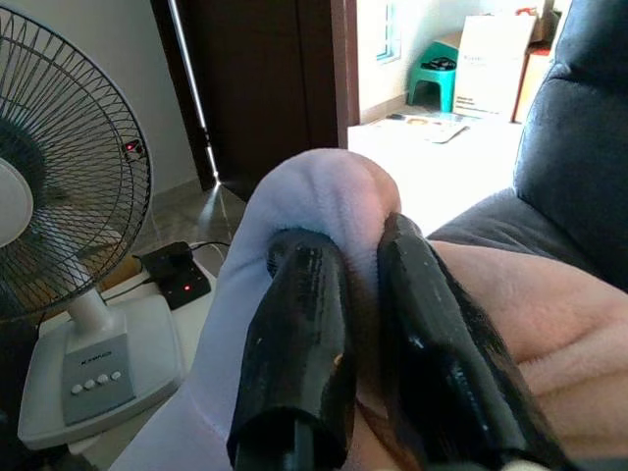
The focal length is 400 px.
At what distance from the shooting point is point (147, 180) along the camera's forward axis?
493 millimetres

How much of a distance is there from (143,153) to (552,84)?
22.57 inches

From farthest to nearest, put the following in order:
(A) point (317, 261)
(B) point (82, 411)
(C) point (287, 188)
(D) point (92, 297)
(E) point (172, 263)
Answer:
(E) point (172, 263)
(D) point (92, 297)
(B) point (82, 411)
(C) point (287, 188)
(A) point (317, 261)

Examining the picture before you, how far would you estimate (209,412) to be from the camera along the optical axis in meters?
0.109

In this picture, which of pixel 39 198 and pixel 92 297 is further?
pixel 92 297

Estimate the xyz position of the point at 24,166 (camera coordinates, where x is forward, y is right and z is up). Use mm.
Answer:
(381, -278, 57)

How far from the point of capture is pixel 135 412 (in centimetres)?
60.3

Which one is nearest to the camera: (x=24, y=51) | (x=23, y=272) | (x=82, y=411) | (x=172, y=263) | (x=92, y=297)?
(x=24, y=51)

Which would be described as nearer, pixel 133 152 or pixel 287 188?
pixel 287 188

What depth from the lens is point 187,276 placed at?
83.8 cm

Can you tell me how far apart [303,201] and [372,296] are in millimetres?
28

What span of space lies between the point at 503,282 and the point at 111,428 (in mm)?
682

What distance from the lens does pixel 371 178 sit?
8.9 cm

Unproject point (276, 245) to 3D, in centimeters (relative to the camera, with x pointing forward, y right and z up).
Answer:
(9.8, -0.9, -0.5)

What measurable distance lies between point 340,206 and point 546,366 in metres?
0.053

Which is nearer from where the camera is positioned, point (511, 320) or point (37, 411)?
point (511, 320)

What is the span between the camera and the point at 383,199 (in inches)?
3.47

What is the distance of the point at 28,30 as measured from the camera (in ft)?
1.259

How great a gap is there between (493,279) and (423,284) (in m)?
0.035

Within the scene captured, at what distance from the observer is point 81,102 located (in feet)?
1.380

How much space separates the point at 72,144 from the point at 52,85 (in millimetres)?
61

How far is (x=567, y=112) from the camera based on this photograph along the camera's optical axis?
54.9cm

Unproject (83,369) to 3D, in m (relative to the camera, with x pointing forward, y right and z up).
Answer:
(0.624, -0.363, -0.227)
